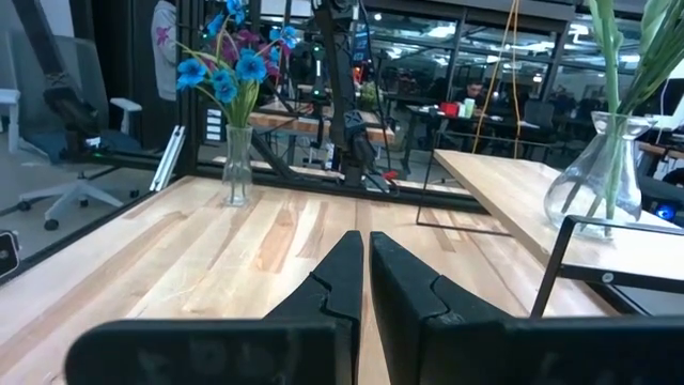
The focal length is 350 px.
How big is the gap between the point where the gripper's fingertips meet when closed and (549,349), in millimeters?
76

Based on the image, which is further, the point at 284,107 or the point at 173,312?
the point at 284,107

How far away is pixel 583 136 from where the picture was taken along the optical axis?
4586 mm

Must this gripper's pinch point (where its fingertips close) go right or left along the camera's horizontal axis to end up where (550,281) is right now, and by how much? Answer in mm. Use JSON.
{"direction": "right", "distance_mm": 140}

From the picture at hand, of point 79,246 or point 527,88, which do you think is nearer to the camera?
point 79,246

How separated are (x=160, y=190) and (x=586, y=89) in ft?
17.875

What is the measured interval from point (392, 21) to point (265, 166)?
14.809 feet

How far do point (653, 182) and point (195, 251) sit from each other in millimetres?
4039

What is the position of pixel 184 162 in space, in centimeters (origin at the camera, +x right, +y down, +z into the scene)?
(-33.6, -5.9, 74.8)

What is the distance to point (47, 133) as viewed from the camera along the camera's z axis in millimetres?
2061

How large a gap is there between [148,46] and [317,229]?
10.888 ft

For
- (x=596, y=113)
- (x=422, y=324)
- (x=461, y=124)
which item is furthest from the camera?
(x=461, y=124)

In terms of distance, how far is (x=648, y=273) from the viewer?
24.4cm

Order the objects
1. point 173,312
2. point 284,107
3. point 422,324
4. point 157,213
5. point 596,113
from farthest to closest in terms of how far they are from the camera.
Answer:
point 284,107
point 157,213
point 173,312
point 596,113
point 422,324

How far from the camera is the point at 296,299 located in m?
0.064

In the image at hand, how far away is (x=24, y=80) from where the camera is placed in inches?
79.13

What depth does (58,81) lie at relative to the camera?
2.294 feet

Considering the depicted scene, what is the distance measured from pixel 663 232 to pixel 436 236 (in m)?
0.390

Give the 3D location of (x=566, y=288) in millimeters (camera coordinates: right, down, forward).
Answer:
(334, 145, 508)

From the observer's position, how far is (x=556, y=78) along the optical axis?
15.042 ft

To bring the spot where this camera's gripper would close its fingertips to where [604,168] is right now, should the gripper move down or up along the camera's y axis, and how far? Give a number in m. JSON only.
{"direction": "up", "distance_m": 0.036}

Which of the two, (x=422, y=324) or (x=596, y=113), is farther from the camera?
(x=596, y=113)

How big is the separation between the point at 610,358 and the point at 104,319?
1.354 ft

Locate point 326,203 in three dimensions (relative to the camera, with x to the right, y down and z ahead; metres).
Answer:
(-0.028, 0.029, 0.710)

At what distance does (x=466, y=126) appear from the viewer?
4.533m

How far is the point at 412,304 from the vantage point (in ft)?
0.211

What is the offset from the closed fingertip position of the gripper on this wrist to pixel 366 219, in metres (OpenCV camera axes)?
(0.038, 0.038, 0.549)
